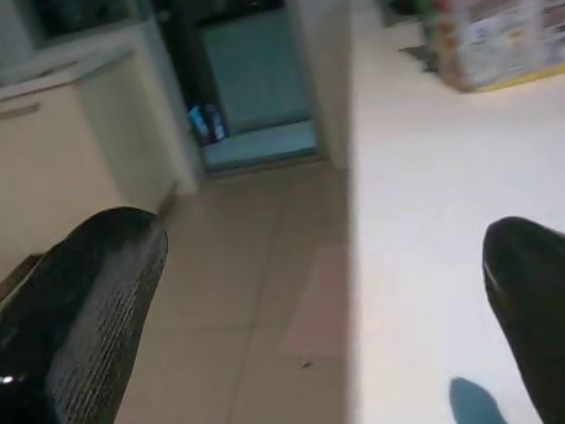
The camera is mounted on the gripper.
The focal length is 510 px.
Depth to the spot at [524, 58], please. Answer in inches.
18.3 inches.
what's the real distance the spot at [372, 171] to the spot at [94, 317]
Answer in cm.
33.4 centimeters.
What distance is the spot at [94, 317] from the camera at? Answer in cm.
6.9 centimeters.
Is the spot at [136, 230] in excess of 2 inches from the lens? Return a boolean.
True
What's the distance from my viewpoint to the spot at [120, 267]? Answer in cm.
7.9 centimeters.
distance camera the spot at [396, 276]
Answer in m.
0.261 meters.
